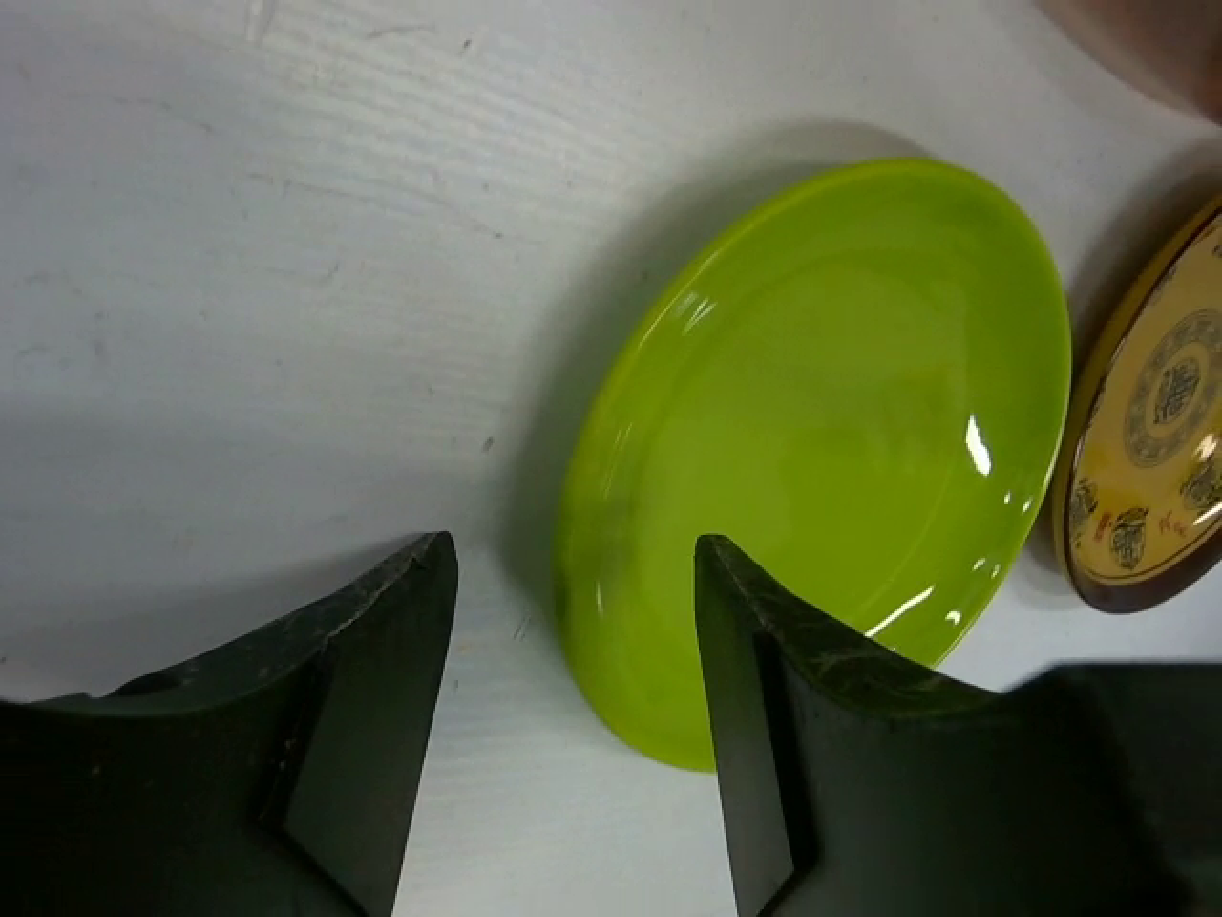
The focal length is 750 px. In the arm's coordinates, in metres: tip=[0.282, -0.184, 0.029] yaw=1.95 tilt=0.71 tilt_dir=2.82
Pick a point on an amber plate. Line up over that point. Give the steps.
Amber plate: pixel (1156, 459)
Going straight down, the gripper lands at: (567, 547)
Offset right in the picture ≈ 0.233 m
Offset up in the picture ≈ -0.023 m (as if seen from straight overhead; perspective puts the point's pixel above the landing spot)
Picture right, in the arm's axes = (cos(yaw), sin(yaw)) = (cos(1.95), sin(1.95)) = (-0.370, 0.929)
Picture up, in the arm's axes = (-sin(yaw), cos(yaw)) = (-0.929, -0.370)
Move = offset right * picture right + offset up * picture up = 0.233 * (-0.370, 0.929) + (-0.023) * (-0.929, -0.370) = (-0.065, 0.225) m
Target = tip + move = (0.282, -0.184) + (-0.065, 0.225) = (0.217, 0.041) m
Length of the move = sqrt((-0.065)^2 + 0.225^2) = 0.234 m
Lined up already (within 0.02 m)? 0.234 >= 0.02, so no
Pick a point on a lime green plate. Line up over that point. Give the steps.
Lime green plate: pixel (821, 440)
Going straight down, the gripper lands at: (567, 547)
Offset right in the picture ≈ 0.072 m
Offset up in the picture ≈ 0.009 m
Picture right, in the arm's axes = (cos(yaw), sin(yaw)) = (cos(1.95), sin(1.95)) = (-0.370, 0.929)
Picture up, in the arm's axes = (-sin(yaw), cos(yaw)) = (-0.929, -0.370)
Move = offset right * picture right + offset up * picture up = 0.072 * (-0.370, 0.929) + 0.009 * (-0.929, -0.370) = (-0.035, 0.064) m
Target = tip + move = (0.282, -0.184) + (-0.035, 0.064) = (0.247, -0.120) m
Length of the move = sqrt((-0.035)^2 + 0.064^2) = 0.073 m
Lined up already (within 0.02 m)? 0.073 >= 0.02, so no
